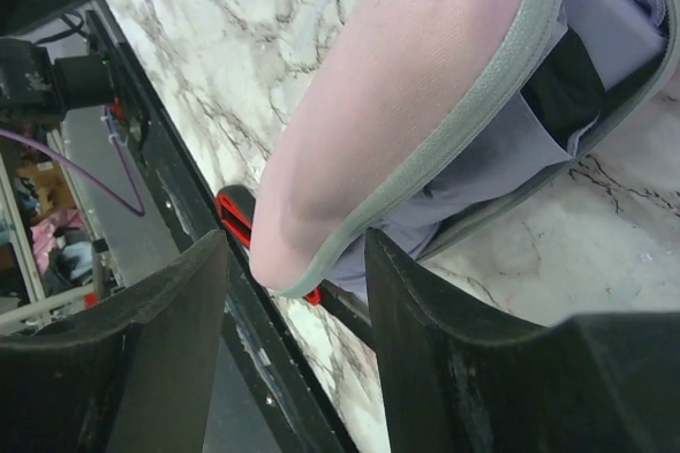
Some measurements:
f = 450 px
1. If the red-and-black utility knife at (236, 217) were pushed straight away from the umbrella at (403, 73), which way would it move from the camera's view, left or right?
Left
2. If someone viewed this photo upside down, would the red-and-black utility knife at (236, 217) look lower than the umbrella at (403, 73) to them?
No
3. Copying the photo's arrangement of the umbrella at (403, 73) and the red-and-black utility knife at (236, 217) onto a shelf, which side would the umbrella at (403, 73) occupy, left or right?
Right
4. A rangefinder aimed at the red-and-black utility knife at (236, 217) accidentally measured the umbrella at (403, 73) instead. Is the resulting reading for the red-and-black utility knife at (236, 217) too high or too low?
Too low
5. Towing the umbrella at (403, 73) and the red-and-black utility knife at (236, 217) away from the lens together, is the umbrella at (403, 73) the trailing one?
Yes
